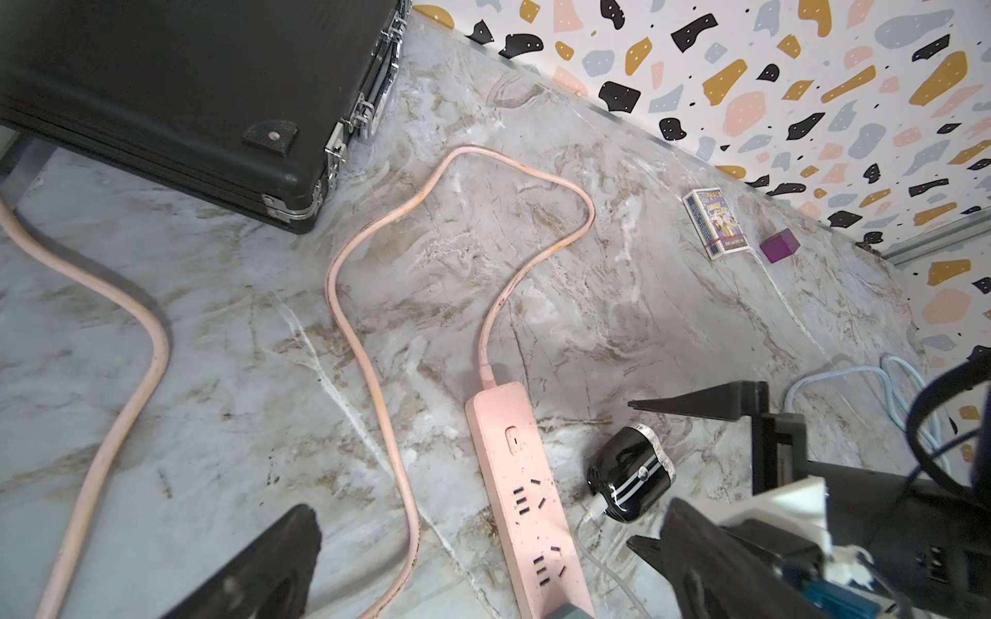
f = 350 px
Is the pink power strip on the left or right of the gripper as seen in the photo?
Answer:
right
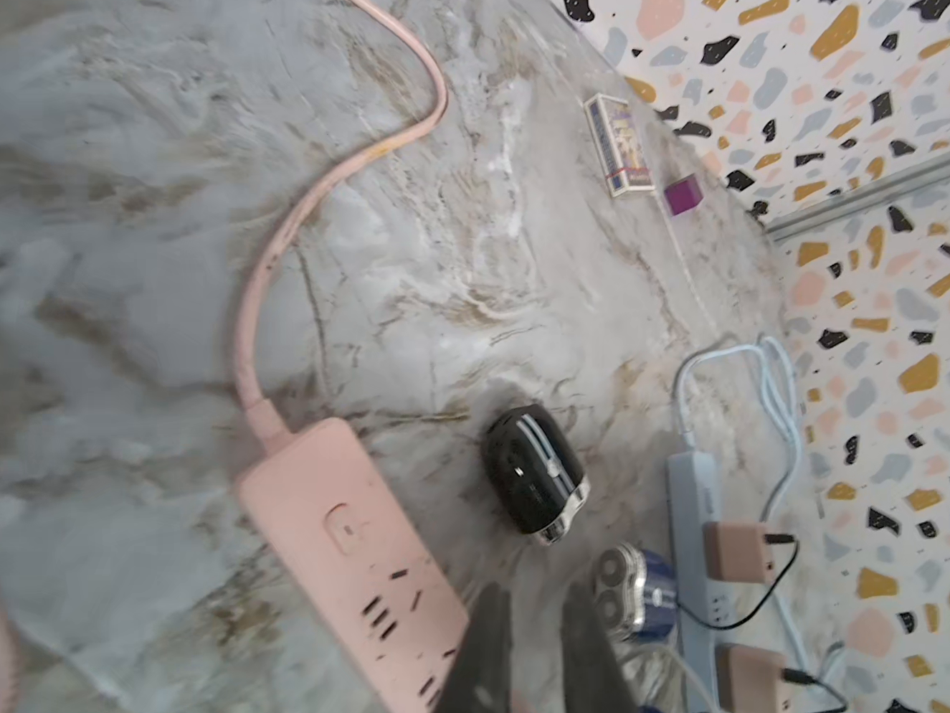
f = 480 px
Is the pink power strip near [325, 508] on the left or right of the gripper as seen in the photo?
Answer:
left
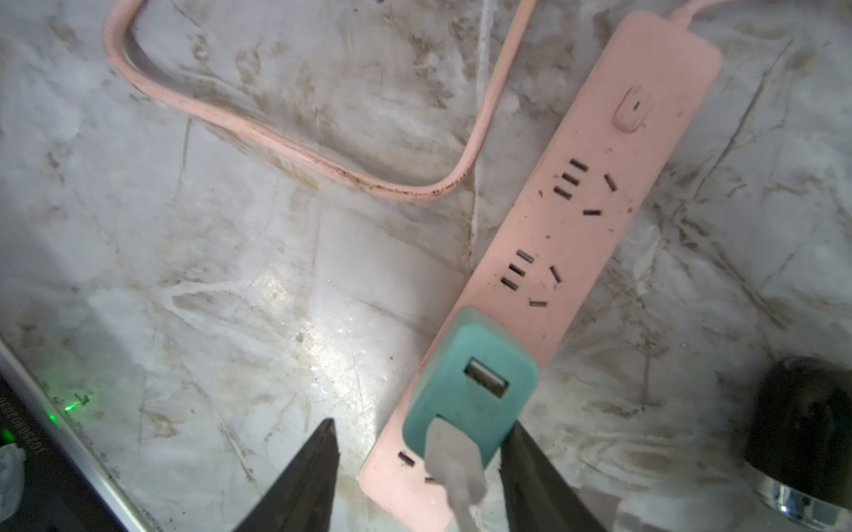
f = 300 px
Is the pink power strip on the left or right of the gripper as seen in the photo?
Answer:
right
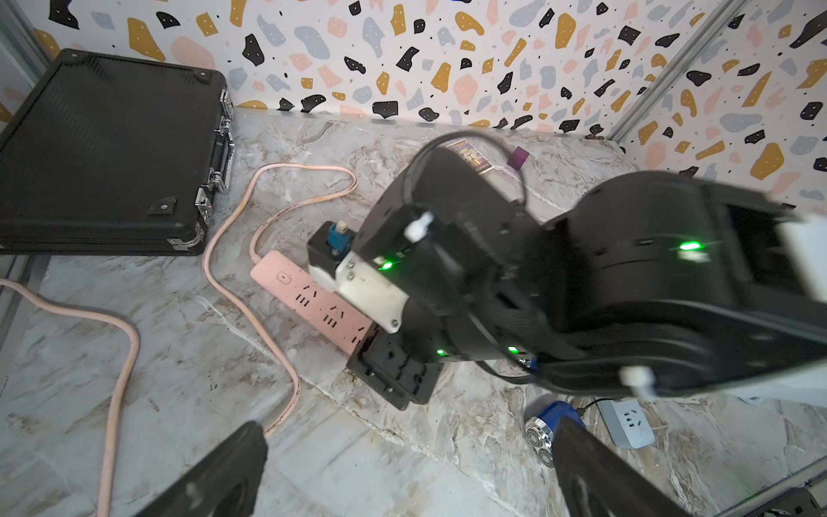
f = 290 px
Is the white power strip near [624, 417] on the left or right of the gripper as seen in the photo?
Answer:
right
